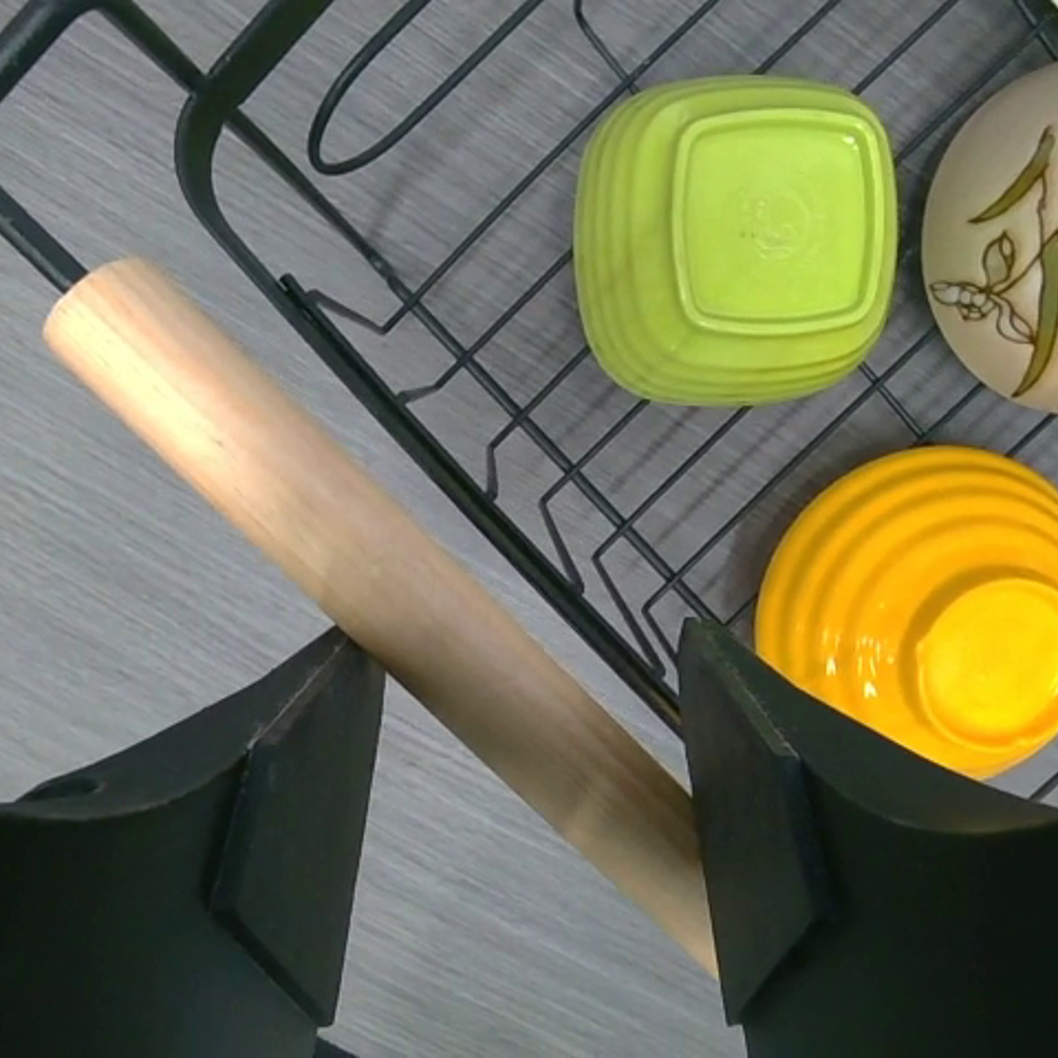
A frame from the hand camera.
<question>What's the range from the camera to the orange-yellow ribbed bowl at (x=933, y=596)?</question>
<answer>26.6 centimetres</answer>
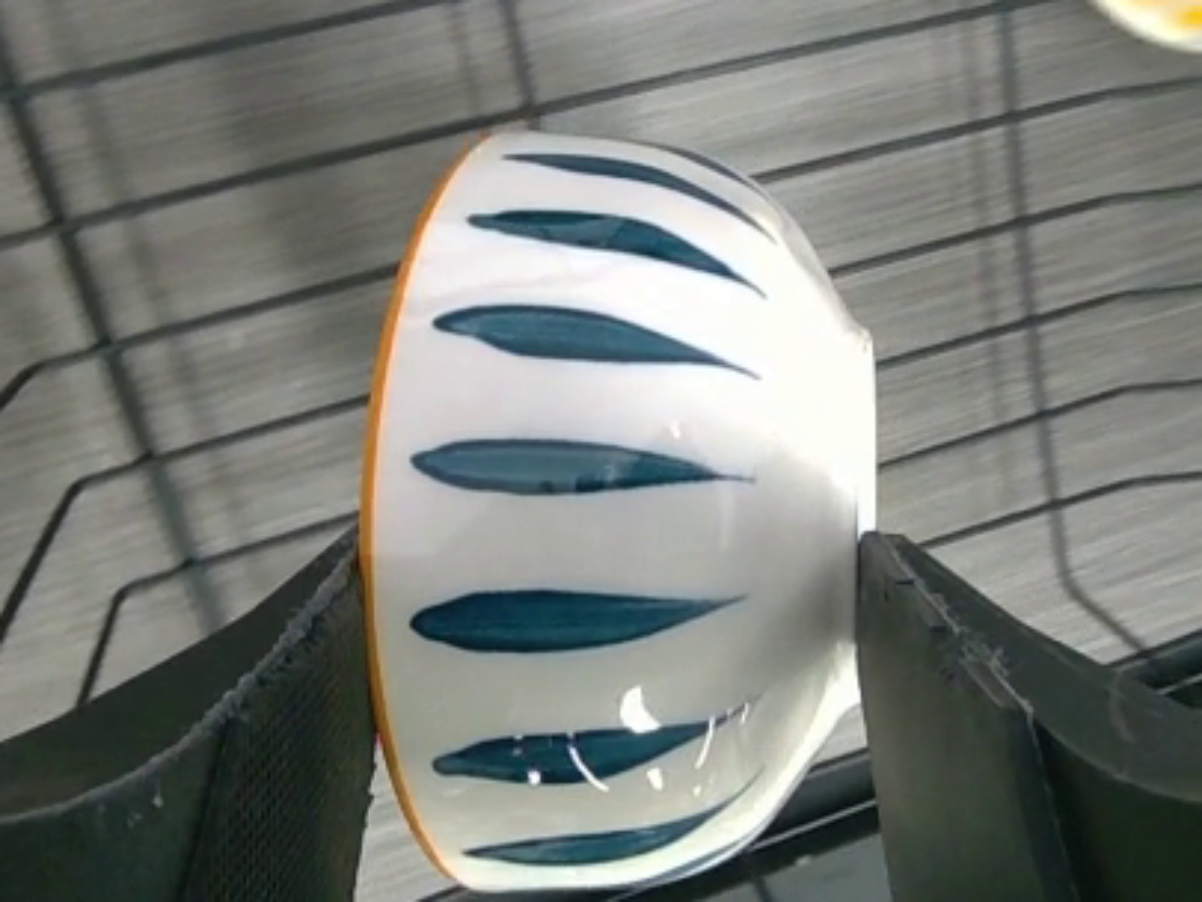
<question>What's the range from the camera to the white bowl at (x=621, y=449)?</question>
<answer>12.3 centimetres</answer>
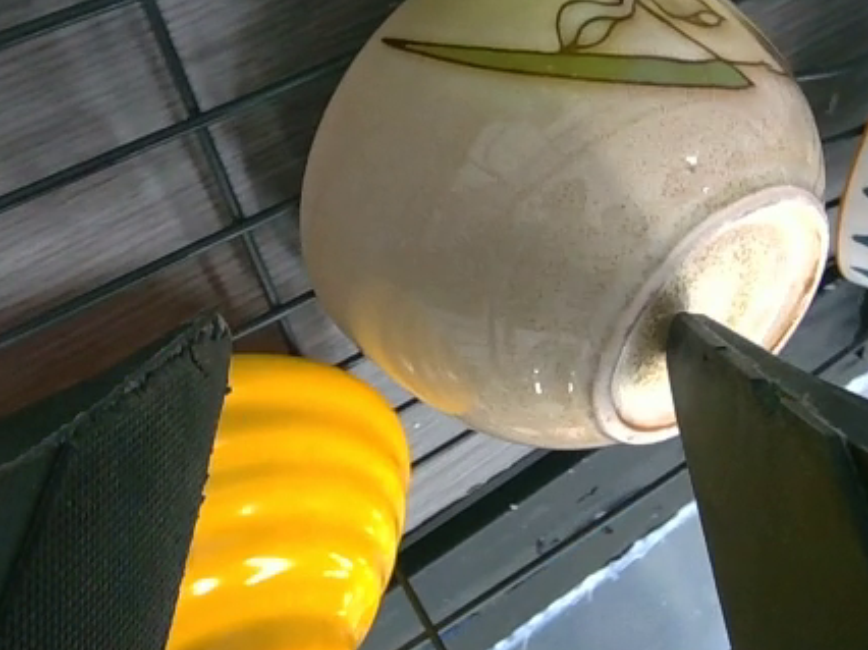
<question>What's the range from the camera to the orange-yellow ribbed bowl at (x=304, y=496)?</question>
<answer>16.8 centimetres</answer>
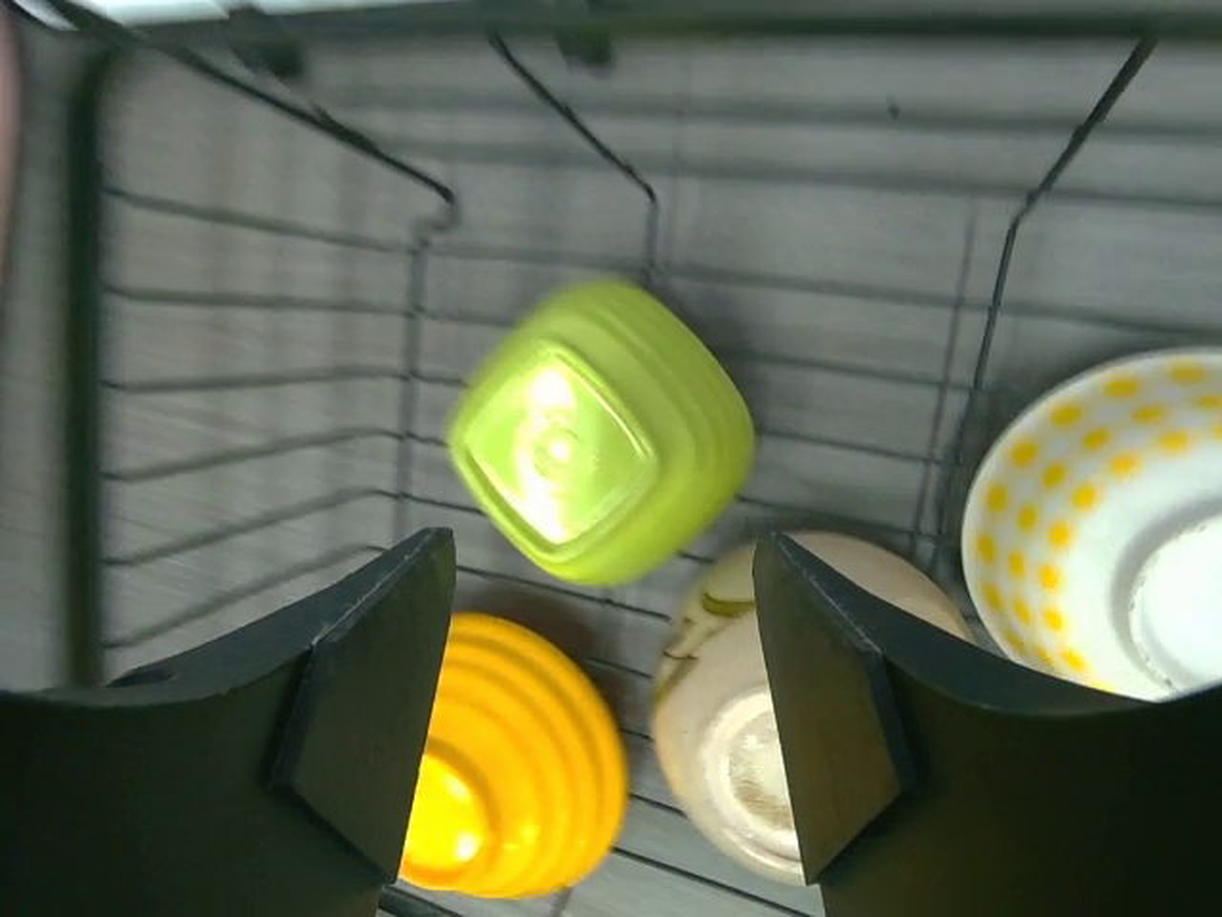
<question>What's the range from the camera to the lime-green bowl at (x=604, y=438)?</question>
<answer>23.6 centimetres</answer>
